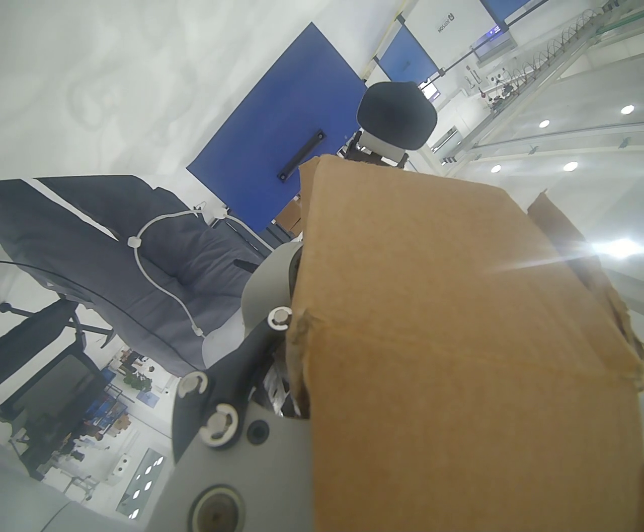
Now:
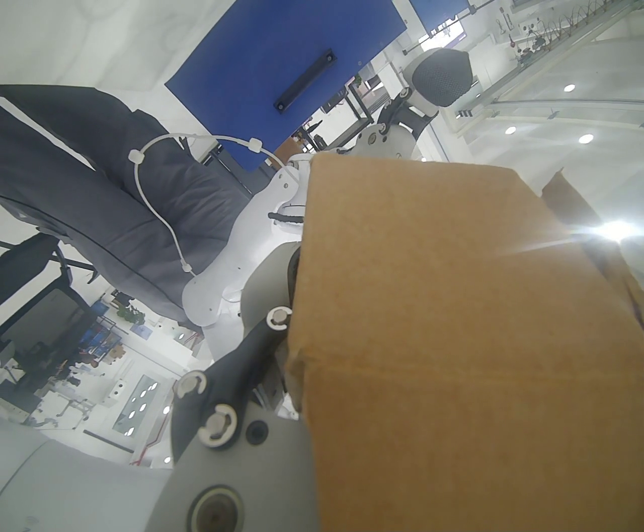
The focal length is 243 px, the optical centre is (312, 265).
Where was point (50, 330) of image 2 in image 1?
[60, 399]
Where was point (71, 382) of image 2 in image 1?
[75, 456]
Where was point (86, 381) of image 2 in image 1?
[90, 456]
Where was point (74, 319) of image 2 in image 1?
[81, 388]
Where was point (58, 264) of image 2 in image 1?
[73, 330]
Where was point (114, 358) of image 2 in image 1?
[119, 430]
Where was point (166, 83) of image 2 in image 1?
[187, 167]
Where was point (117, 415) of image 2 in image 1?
[121, 495]
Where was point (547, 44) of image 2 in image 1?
[515, 89]
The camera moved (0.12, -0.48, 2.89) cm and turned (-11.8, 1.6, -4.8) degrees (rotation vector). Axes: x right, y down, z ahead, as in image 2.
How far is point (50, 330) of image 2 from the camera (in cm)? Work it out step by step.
Same point in image 1: (60, 399)
Lens distortion: too large to triangulate
Depth: about 129.4 cm
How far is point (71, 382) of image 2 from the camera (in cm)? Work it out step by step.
Same point in image 1: (75, 456)
Lens distortion: too large to triangulate
Depth: about 417.5 cm
